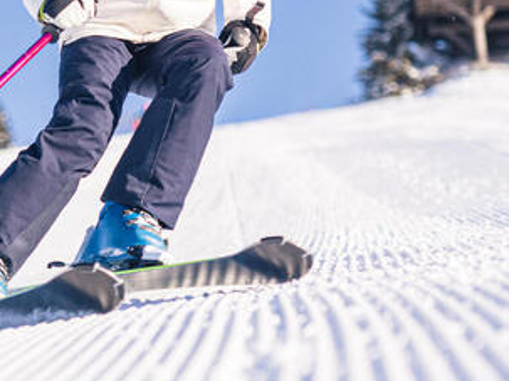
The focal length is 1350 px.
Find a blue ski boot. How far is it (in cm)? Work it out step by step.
Location: (125, 240)
Edges: (81, 244), (163, 235)
Size in pixels = sqrt((163 - 81)^2 + (244 - 235)^2) = 82 px
True size: about 17.3 cm
Depth = focal length * true size / size in pixels = 1350 * 17.3 / 82 = 284.8 cm
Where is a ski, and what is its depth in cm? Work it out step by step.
Location: (224, 269)
Edges: (123, 282), (313, 257)
Size in pixels = sqrt((313 - 123)^2 + (282 - 257)^2) = 192 px
True size: about 37.0 cm
Depth = focal length * true size / size in pixels = 1350 * 37.0 / 192 = 260.2 cm
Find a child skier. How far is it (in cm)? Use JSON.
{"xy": [128, 20], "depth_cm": 306.7}
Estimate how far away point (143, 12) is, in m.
3.06
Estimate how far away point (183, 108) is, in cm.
289.1
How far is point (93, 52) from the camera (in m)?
3.01
